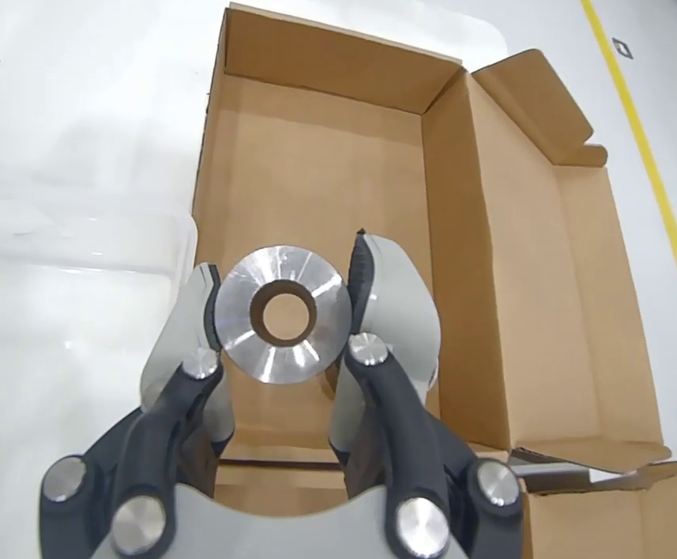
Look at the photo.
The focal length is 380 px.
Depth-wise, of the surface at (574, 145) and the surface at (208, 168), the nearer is the surface at (208, 168).
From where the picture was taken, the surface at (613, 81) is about 181.2 centimetres away.
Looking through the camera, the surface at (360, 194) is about 34.2 centimetres away.
